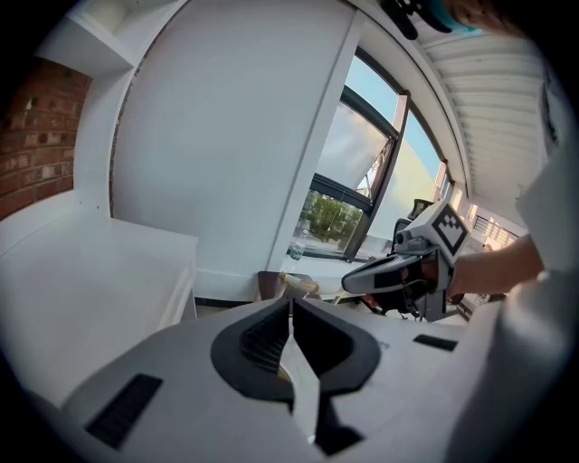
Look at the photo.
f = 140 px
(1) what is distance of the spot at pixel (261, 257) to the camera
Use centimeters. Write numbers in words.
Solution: Eighty-seven centimetres
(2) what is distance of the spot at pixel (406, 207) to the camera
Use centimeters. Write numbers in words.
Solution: One hundred sixty-six centimetres
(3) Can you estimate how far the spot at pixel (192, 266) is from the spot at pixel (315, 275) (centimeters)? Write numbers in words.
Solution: Ninety-two centimetres
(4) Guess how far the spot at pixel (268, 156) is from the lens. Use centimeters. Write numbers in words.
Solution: Sixty-six centimetres
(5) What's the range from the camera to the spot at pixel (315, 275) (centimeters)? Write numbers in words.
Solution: One hundred nine centimetres
